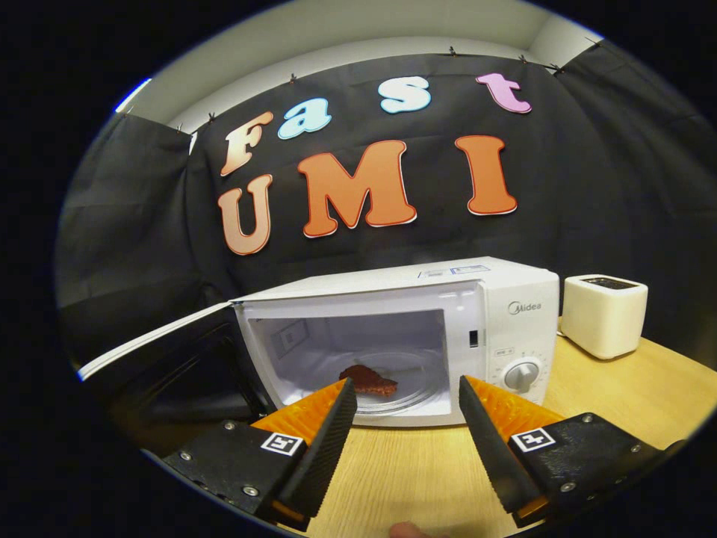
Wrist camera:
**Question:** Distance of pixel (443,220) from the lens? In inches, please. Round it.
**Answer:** 24 in

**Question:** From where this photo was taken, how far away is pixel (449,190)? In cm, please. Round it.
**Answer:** 60 cm

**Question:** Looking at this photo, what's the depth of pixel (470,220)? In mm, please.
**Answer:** 598 mm

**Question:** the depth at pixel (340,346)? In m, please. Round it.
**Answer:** 0.56 m

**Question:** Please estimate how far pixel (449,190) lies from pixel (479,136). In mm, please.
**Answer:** 244 mm

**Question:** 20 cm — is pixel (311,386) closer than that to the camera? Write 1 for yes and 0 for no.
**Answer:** 0

